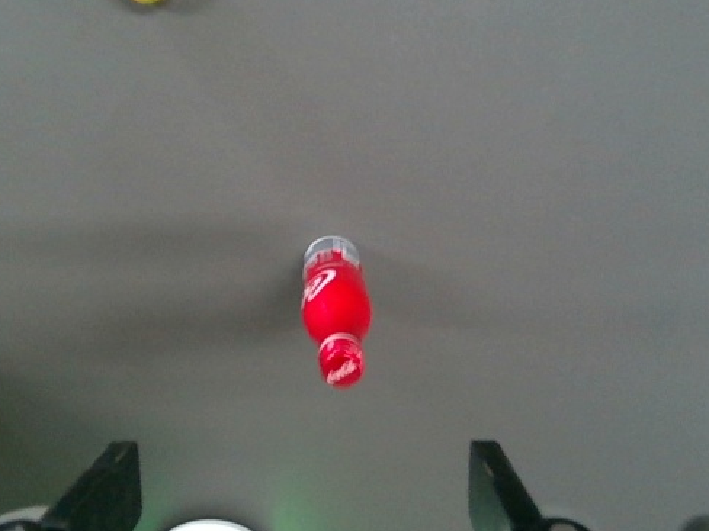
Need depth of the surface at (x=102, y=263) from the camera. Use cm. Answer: Close to 48.3 cm.
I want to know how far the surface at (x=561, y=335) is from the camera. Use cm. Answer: About 55.1 cm.
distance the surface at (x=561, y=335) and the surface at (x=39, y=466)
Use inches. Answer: They're about 21.1 in apart.
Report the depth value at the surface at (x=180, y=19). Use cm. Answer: Looks like 42.1 cm.
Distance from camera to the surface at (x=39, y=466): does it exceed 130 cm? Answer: No.
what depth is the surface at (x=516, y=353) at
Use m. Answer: Close to 0.553 m.
